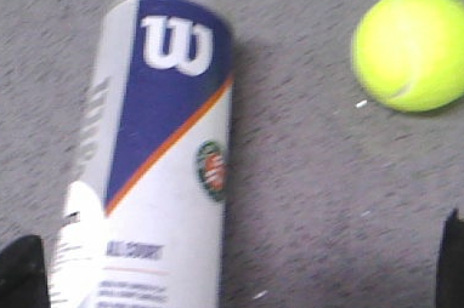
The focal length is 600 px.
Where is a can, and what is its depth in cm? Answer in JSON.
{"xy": [134, 279], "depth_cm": 23.8}
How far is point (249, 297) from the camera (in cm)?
30.2
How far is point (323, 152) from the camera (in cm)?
33.7
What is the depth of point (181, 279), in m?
0.25
